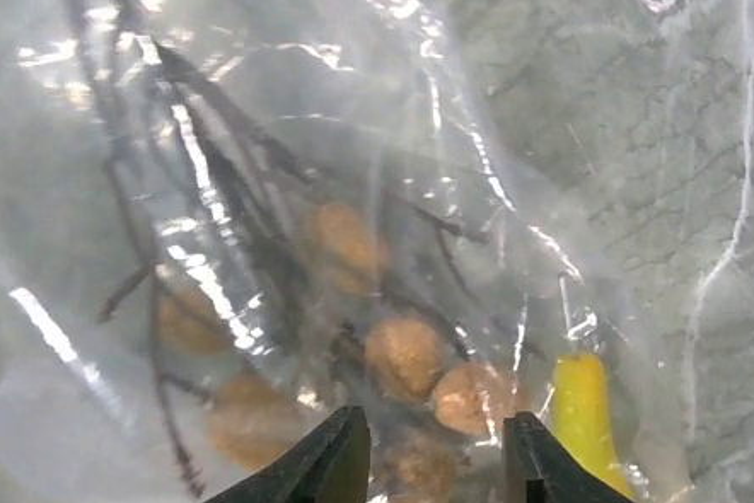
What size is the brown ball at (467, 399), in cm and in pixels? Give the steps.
Physical size ≈ 2.4 cm
Edge pixels: (432, 399), (524, 399)
Size in the image = 524 - 432 = 92 px
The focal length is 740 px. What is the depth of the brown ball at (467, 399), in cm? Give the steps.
Distance = focal length · physical size / size in the image = 740 · 2.4 / 92 = 19.3 cm
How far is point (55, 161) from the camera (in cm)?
21.1
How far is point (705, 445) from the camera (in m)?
0.20
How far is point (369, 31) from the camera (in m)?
0.17
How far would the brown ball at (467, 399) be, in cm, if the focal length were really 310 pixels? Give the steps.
Distance = focal length · physical size / size in the image = 310 · 2.4 / 92 = 8.1 cm
